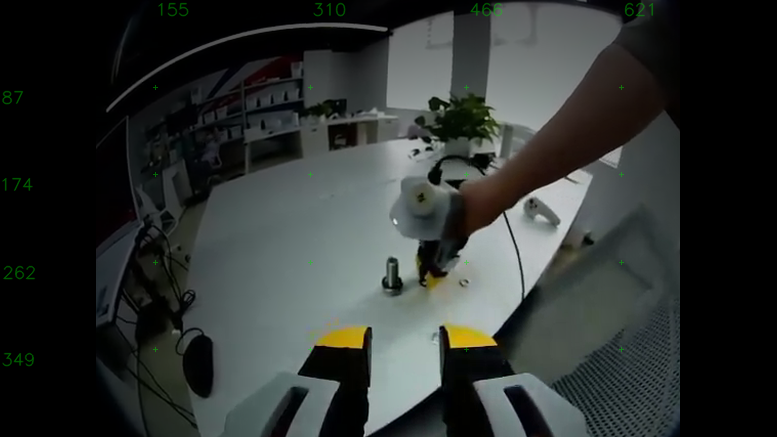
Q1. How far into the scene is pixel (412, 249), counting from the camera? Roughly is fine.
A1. approx. 46 centimeters

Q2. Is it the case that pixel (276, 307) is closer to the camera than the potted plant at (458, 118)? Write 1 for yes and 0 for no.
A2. 1

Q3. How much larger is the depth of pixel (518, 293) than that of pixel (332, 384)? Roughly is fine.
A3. approx. 28 centimeters

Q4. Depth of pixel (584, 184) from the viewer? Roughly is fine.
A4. approx. 94 centimeters

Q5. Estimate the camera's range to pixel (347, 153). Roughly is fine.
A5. approx. 119 centimeters

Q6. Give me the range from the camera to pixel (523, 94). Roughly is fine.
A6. approx. 192 centimeters

